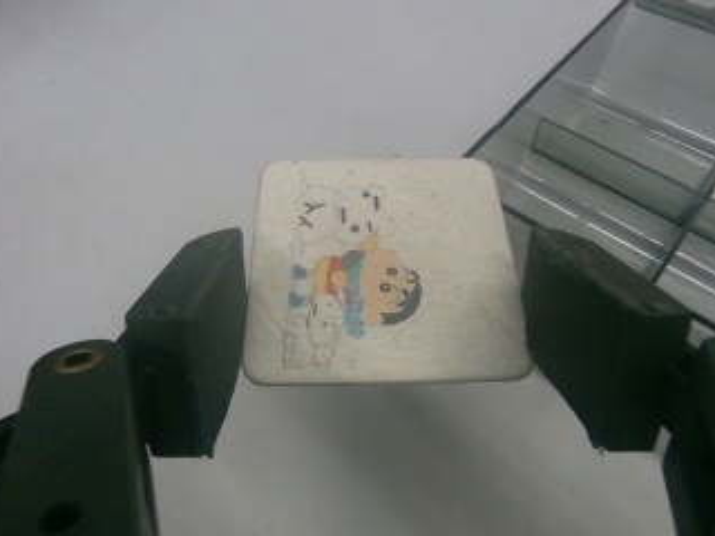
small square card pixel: (385, 271)
